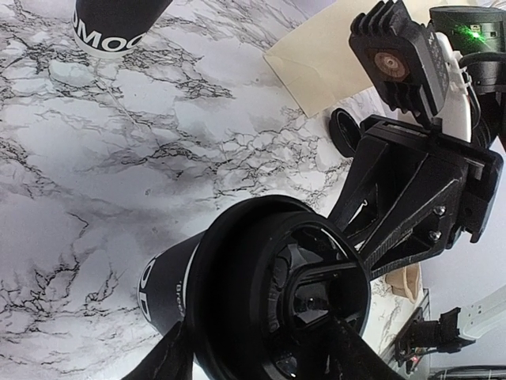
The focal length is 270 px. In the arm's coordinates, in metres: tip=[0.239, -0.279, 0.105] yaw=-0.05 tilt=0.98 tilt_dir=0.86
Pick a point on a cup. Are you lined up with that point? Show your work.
Cup: pixel (109, 27)
Where the gripper would land, going straight down: (260, 334)
Offset right in the picture ~ -0.078 m
Offset up in the picture ~ 0.179 m
Picture right, in the arm's axes = (cos(yaw), sin(yaw)) = (cos(-0.05), sin(-0.05)) = (0.999, -0.050)
Picture up, in the arm's axes = (-sin(yaw), cos(yaw)) = (0.050, 0.999)
Move = offset right * picture right + offset up * picture up = -0.078 * (0.999, -0.050) + 0.179 * (0.050, 0.999) = (-0.069, 0.183) m
New position = tip + move = (0.239, -0.279) + (-0.069, 0.183) = (0.170, -0.096) m
Length of the move = sqrt((-0.069)**2 + 0.183**2) = 0.196 m
Lined up (within 0.02 m)? 0.196 >= 0.02, so no
